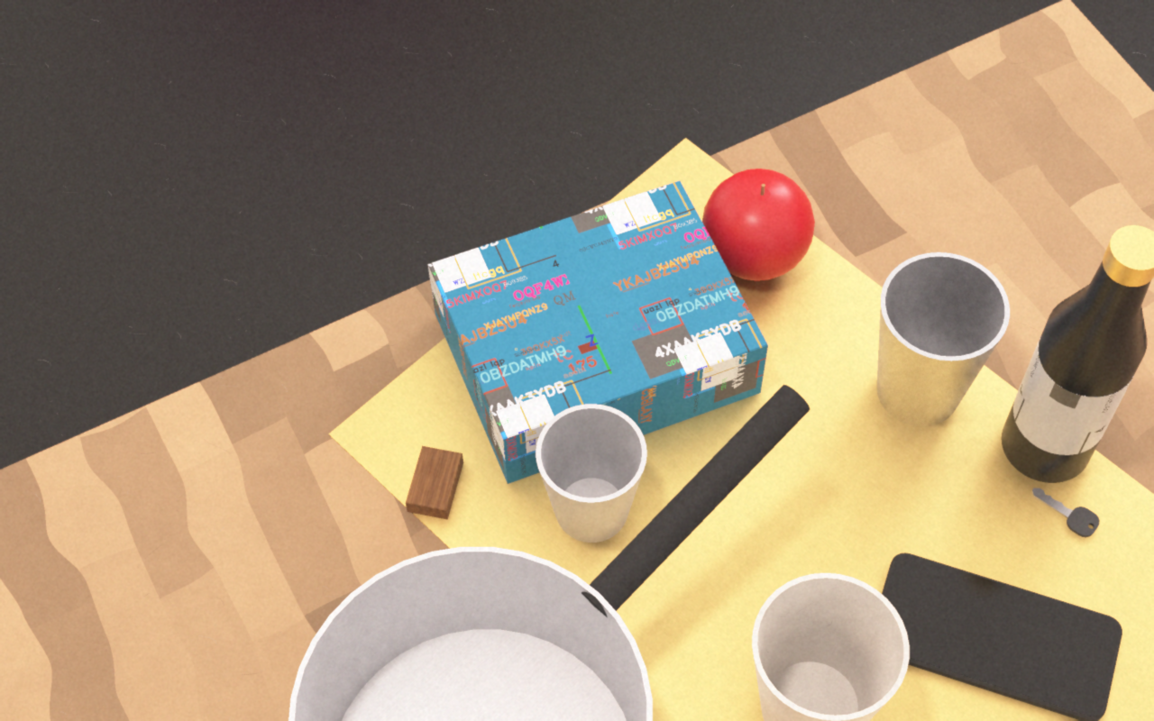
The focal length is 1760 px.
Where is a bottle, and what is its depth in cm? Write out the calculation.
Position in the image: (1083, 365)
Edges: (1043, 330), (1133, 375)
Size in the image = √((1133 - 1043)² + (375 - 330)²) = 101 px
True size ≈ 5.9 cm
Distance = focal length × true size / size in the image = 1760 × 5.9 / 101 = 102.8 cm
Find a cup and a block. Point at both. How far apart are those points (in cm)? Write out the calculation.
Cup: at (591, 468), depth ≈ 115.4 cm
Block: at (435, 482), depth ≈ 115.1 cm
Gap in the image plane ≈ 10.3 cm
Depth gap = 115.4 - 115.1 = 0.3 cm
Total distance = √(gap in the image plane² + depth gap²) = √(10.3² + 0.3²) = 10.3 cm
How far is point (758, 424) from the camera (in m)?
1.028
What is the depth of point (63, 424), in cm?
195.2
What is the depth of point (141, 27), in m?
2.247
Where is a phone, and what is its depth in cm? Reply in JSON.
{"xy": [1004, 637], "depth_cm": 109.8}
